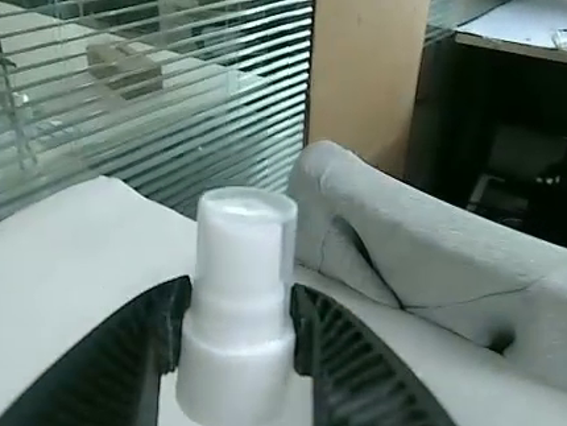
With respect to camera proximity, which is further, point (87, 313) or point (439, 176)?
point (439, 176)

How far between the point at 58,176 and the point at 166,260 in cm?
24.9

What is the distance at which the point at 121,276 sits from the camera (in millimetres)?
622

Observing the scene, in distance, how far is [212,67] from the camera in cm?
94.6

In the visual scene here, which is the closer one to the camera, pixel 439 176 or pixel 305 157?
pixel 305 157

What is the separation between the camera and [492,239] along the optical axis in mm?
445

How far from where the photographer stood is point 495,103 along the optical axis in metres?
1.823

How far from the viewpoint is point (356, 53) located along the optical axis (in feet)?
4.056

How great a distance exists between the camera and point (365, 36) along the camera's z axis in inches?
48.82

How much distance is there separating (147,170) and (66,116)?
0.174 meters

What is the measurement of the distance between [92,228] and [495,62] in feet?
4.779

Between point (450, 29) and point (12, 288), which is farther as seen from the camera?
point (450, 29)

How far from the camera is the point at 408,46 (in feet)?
4.612

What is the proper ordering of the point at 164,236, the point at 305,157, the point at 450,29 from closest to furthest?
the point at 305,157
the point at 164,236
the point at 450,29

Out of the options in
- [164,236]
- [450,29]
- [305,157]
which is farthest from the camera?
[450,29]

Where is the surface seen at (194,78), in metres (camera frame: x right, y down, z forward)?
(-0.140, -0.212, 0.925)

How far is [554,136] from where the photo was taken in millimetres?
1724

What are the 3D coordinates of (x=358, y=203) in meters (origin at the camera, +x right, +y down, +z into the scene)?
(0.059, -0.007, 0.477)

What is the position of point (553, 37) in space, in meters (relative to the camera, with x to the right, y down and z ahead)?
(0.727, -0.475, 1.636)

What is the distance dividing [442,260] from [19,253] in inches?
17.70

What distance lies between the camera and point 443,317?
0.537 m

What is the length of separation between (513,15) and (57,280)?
1.651m

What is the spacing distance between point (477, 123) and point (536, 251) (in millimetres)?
1545
